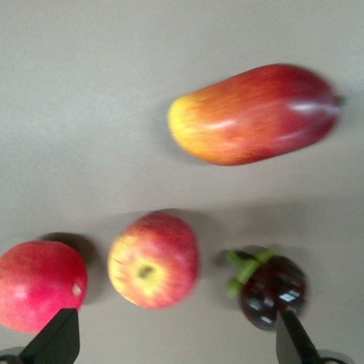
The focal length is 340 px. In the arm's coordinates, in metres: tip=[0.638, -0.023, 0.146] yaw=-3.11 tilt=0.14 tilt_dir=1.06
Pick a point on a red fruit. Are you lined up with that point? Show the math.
Red fruit: at (36, 284)
Spot straight below the gripper: (193, 258)
Gap right in the picture ≈ -0.121 m
Gap up in the picture ≈ -0.018 m
Picture right, in the arm's axes = (cos(yaw), sin(yaw)) = (cos(-3.11), sin(-3.11)) = (-1.000, -0.032)
Picture up, in the arm's axes = (-sin(yaw), cos(yaw)) = (0.032, -1.000)
Move = gap right · picture right + gap up · picture up = -0.121 · (-1.000, -0.032) + (-0.018) · (0.032, -1.000) = (0.120, 0.022) m
Goal = tip + move = (0.638, -0.023) + (0.120, 0.022) = (0.758, -0.001) m
Length of the move = √(0.120² + 0.022²) = 0.122 m
Lined up (within 0.02 m)? 0.122 ≥ 0.02, so no
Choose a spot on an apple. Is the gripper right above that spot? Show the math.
Apple: at (153, 261)
Spot straight below the gripper: (193, 258)
Gap right in the picture ≈ -0.029 m
Gap up in the picture ≈ 0.002 m
Picture right, in the arm's axes = (cos(yaw), sin(yaw)) = (cos(-3.11), sin(-3.11)) = (-1.000, -0.032)
Picture up, in the arm's axes = (-sin(yaw), cos(yaw)) = (0.032, -1.000)
Move = gap right · picture right + gap up · picture up = -0.029 · (-1.000, -0.032) + 0.002 · (0.032, -1.000) = (0.029, -0.001) m
Goal = tip + move = (0.638, -0.023) + (0.029, -0.001) = (0.667, -0.024) m
Length of the move = √(0.029² + (-0.001)²) = 0.029 m
Lined up (within 0.02 m)? 0.029 ≥ 0.02, so no
